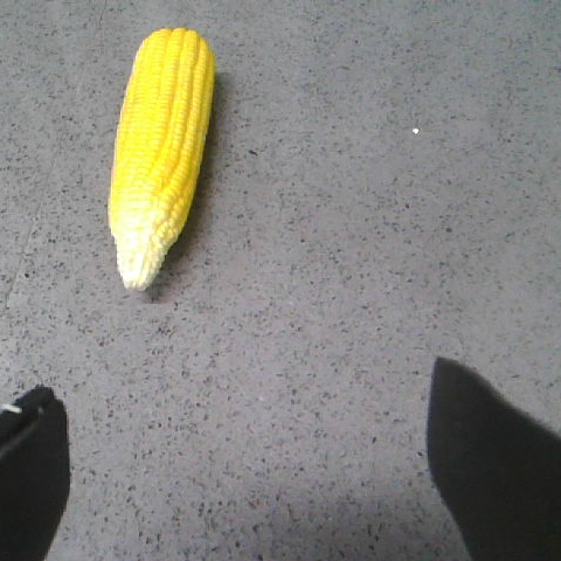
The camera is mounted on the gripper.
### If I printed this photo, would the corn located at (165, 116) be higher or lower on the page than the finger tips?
higher

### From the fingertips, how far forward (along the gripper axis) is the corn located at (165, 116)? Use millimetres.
about 226 millimetres

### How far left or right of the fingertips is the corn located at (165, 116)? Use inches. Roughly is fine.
2 inches left

